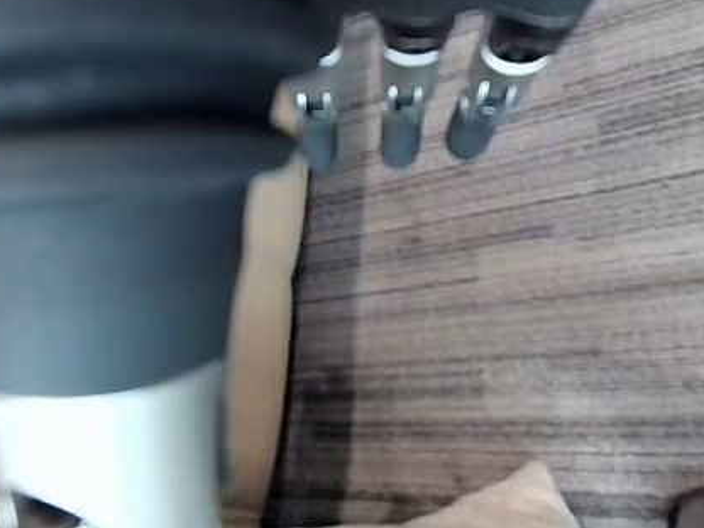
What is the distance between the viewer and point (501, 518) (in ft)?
0.929

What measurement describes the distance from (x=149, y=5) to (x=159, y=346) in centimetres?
3.8

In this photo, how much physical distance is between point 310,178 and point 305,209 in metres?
0.038

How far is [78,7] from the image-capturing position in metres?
0.046

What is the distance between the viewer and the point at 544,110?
0.448 meters

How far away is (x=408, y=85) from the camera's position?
136mm

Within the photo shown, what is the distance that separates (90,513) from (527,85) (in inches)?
5.11

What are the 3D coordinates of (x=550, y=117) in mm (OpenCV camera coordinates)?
(166, -123, 443)

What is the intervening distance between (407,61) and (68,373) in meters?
0.102

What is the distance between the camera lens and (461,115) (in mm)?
148

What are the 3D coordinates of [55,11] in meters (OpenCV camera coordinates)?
(-0.028, -0.023, 0.046)

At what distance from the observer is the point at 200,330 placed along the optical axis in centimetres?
6.4

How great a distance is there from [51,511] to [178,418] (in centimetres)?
2.1

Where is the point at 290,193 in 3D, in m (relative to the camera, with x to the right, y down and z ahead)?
(-0.060, -0.067, 0.480)

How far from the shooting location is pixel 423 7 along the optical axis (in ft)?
0.265

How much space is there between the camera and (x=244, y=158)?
0.059 meters

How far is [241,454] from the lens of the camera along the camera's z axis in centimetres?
36.0
